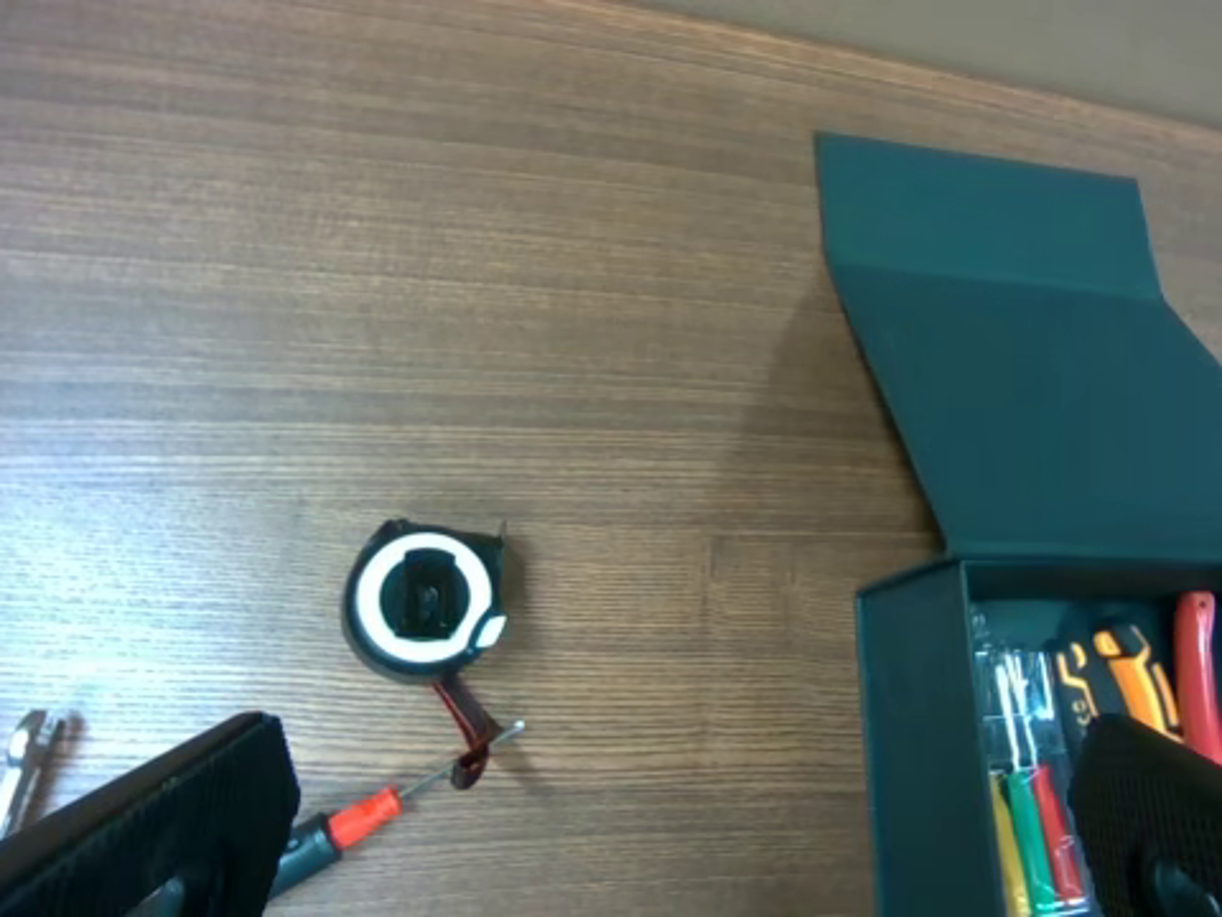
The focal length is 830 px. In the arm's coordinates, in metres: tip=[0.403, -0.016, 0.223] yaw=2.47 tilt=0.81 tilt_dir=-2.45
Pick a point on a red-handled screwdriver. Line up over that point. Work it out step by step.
Red-handled screwdriver: pixel (334, 829)
Where the gripper would land: (549, 743)
Error right in the picture: about -0.071 m
Error up in the picture: about -0.028 m
Picture right, in the arm's axes = (cos(yaw), sin(yaw)) = (cos(2.47), sin(2.47)) = (-0.783, 0.622)
Picture up, in the arm's axes = (-sin(yaw), cos(yaw)) = (-0.622, -0.783)
Move = error right * picture right + error up * picture up = -0.071 * (-0.783, 0.622) + (-0.028) * (-0.622, -0.783) = (0.073, -0.022) m
Goal = tip + move = (0.403, -0.016) + (0.073, -0.022) = (0.476, -0.038) m
Distance to move = sqrt(0.073^2 + (-0.022)^2) = 0.076 m
Lined up before the move (within 0.02 m)? 0.076 >= 0.02, so no
